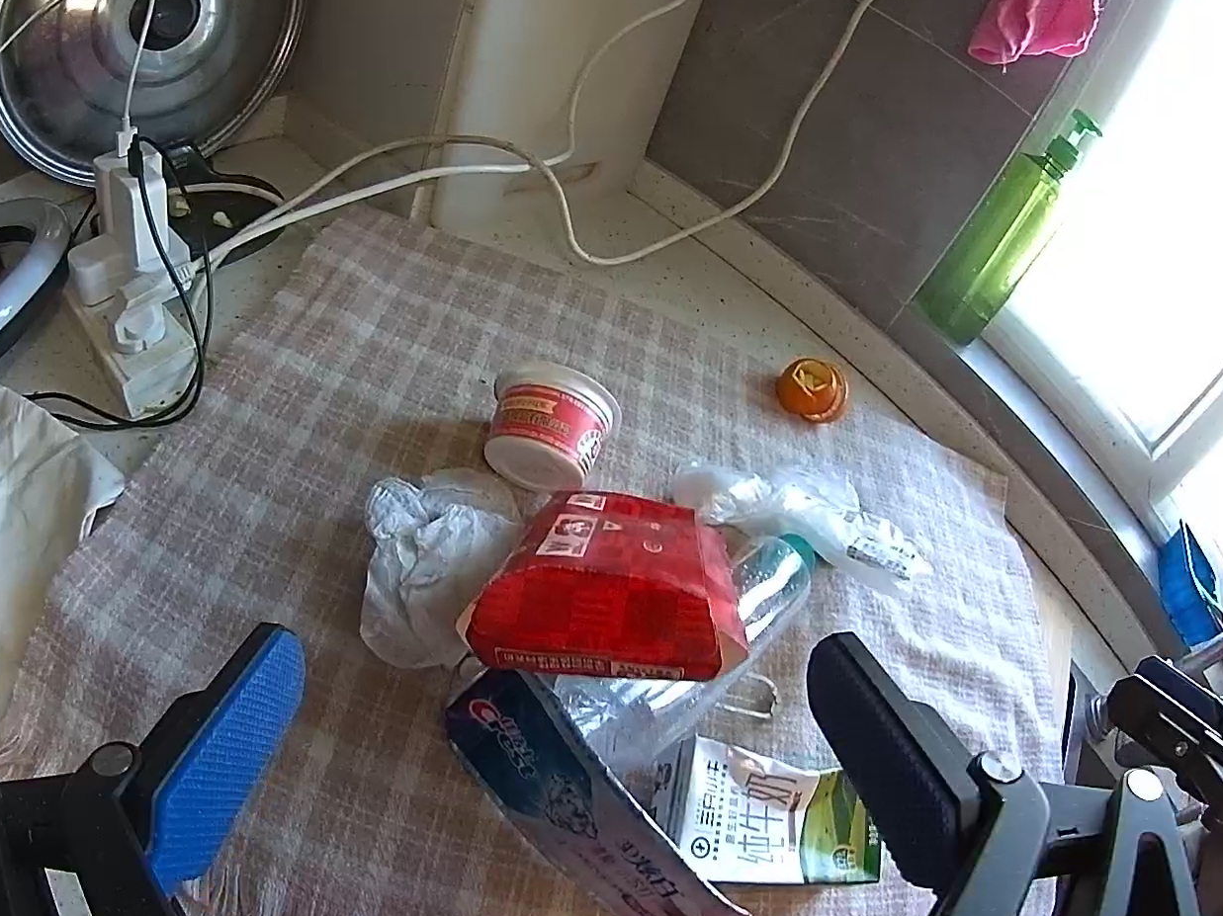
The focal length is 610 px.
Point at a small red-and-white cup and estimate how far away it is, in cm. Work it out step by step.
Location: (553, 426)
Opposite edges: (516, 484), (573, 369)
Span in the image = √((573 - 516)² + (484 - 369)²) = 128 px
True span ≈ 6.8 cm
Depth = focal length · true span / span in the image = 610 · 6.8 / 128 = 32.4 cm
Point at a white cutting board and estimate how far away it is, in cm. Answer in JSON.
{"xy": [548, 36], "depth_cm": 38.4}
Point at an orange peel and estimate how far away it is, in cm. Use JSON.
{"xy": [812, 386], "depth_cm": 44.9}
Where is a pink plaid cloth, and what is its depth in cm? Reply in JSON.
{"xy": [350, 391], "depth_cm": 34.9}
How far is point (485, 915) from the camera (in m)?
0.203
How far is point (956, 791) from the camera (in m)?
0.060
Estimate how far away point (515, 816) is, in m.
0.230
